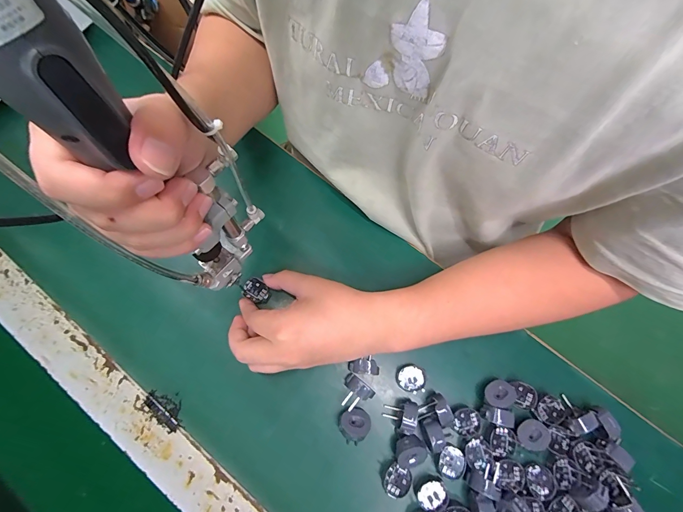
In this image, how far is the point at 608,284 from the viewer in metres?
0.305

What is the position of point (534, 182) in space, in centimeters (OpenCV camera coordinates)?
(13.8, -5.3, 24.2)

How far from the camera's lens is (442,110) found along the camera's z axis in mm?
229

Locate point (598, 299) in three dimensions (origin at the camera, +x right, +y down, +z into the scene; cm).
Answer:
(23.6, 4.0, 31.3)

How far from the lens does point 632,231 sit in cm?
25.0

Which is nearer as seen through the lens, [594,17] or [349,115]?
[594,17]

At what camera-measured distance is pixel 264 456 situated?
0.325m

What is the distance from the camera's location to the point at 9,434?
1.061 feet

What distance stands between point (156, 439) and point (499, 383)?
0.341m

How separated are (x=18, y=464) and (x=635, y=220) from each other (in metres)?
0.580

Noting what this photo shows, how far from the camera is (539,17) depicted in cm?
16.8

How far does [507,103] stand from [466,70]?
3.2cm

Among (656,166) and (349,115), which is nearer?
(656,166)

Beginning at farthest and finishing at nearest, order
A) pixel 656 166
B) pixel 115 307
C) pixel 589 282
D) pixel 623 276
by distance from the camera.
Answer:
pixel 115 307
pixel 589 282
pixel 623 276
pixel 656 166

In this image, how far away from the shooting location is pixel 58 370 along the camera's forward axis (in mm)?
330

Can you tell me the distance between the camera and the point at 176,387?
13.22 inches

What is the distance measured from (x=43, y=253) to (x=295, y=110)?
315mm

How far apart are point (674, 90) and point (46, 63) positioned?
265mm

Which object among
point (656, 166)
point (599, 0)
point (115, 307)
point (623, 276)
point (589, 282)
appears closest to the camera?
point (599, 0)

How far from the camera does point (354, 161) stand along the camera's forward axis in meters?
0.332

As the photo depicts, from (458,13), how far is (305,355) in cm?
26.7

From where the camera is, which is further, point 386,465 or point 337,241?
point 337,241

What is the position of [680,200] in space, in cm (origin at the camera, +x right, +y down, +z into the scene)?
(21.8, -3.6, 21.9)
